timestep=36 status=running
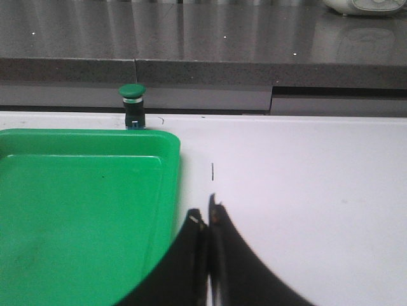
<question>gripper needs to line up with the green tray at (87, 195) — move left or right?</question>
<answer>left</answer>
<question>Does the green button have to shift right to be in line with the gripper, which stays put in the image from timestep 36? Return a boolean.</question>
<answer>True</answer>
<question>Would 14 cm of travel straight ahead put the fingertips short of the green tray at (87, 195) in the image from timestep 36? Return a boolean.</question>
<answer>True</answer>
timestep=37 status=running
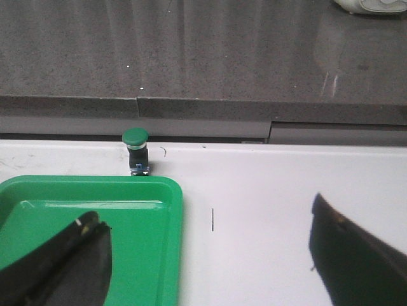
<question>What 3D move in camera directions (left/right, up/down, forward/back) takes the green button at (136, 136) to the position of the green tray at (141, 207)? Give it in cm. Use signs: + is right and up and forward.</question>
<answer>(+0.8, -10.1, -0.7)</answer>
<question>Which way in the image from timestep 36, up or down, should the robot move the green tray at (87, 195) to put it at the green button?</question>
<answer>up</answer>
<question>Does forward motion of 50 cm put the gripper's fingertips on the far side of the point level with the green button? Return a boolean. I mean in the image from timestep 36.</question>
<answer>True</answer>
